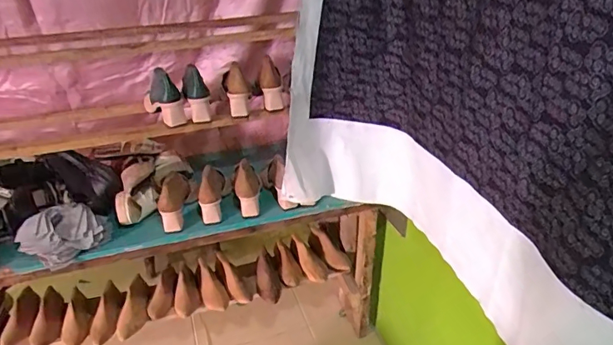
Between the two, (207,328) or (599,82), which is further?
(207,328)

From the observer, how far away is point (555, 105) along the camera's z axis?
2.333ft

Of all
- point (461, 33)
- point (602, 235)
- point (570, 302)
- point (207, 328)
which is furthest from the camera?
point (207, 328)

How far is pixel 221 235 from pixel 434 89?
0.66 m

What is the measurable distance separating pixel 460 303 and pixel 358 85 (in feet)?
2.40

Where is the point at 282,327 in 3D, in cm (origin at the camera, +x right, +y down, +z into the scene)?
(-8.6, 56.4, 167.5)

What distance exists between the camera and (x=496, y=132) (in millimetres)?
873

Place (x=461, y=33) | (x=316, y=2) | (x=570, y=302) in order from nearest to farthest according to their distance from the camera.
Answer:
(x=570, y=302) < (x=461, y=33) < (x=316, y=2)

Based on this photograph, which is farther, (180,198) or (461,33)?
(180,198)

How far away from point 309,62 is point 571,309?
808mm

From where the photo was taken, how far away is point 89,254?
1141 millimetres

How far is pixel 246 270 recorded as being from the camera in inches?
65.79

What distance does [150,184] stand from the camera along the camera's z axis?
4.009 ft

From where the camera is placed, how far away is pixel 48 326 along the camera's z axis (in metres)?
1.44

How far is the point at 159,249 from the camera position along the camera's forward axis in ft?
3.93

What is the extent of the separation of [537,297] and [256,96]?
921mm

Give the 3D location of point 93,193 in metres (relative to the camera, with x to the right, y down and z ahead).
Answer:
(-0.580, 0.058, 1.261)

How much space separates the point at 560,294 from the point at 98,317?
1.24 metres

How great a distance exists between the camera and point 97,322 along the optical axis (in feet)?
4.52

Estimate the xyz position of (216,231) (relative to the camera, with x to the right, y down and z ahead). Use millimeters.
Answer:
(-241, 157, 1235)

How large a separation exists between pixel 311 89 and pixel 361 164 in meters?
0.25

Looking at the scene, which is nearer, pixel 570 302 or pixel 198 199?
pixel 570 302

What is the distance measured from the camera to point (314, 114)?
1.27m
